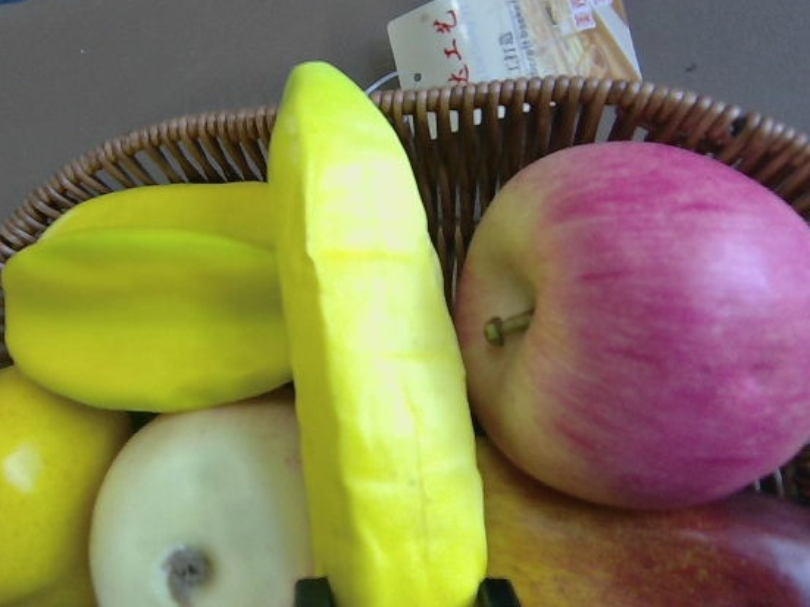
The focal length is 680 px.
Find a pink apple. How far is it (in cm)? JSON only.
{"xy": [649, 387], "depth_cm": 12.6}
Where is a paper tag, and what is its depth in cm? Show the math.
Location: (556, 22)
Endpoints: (398, 70), (624, 17)
Span in the image = √((624 - 398)² + (70 - 17)²) = 232 px
Real span ≈ 7.2 cm
Distance from the camera = focal length · real span / span in the image = 680 · 7.2 / 232 = 21.1 cm
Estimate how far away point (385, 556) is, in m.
0.129
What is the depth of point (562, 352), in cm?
13.4
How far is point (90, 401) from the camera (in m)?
0.183
